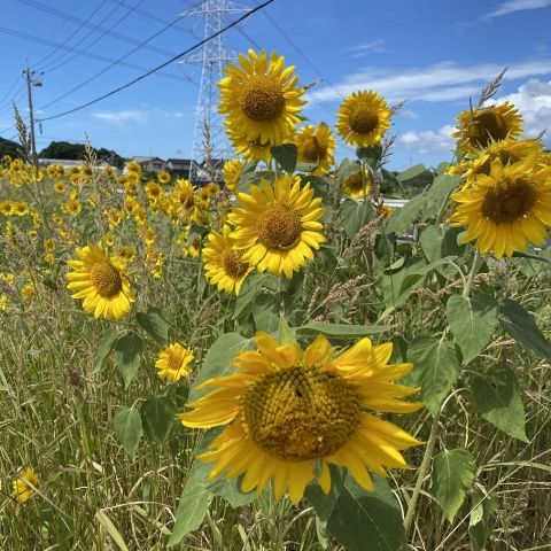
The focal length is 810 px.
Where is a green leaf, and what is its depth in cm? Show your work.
Pixel: (339, 330)
Opposite edges: (295, 330), (388, 330)
Apparent size = 388 - 295 = 93 px
True size: about 7.9 cm
Depth = focal length * true size / apparent size = 810 * 7.9 / 93 = 68.8 cm
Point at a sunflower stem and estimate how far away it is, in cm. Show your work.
Pixel: (423, 471)
Opposite edges: (405, 532), (441, 405)
Apparent size = sqrt((441 - 405)^2 + (532 - 405)^2) = 132 px
True size: about 15.4 cm
Depth = focal length * true size / apparent size = 810 * 15.4 / 132 = 94.5 cm
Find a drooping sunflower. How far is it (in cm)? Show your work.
Pixel: (304, 414)
Opposite edges: (187, 426), (419, 403)
Apparent size = sqrt((419 - 187)^2 + (426 - 403)^2) = 233 px
True size: about 19.2 cm
Depth = focal length * true size / apparent size = 810 * 19.2 / 233 = 66.7 cm
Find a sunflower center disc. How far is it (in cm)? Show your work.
Pixel: (300, 413)
Opposite edges: (241, 413), (359, 412)
Apparent size = sqrt((359 - 241)^2 + (413 - 412)^2) = 118 px
True size: about 9.5 cm
Depth = focal length * true size / apparent size = 810 * 9.5 / 118 = 65.2 cm
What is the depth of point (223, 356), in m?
0.85
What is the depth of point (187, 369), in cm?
122.7
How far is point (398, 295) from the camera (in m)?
1.06
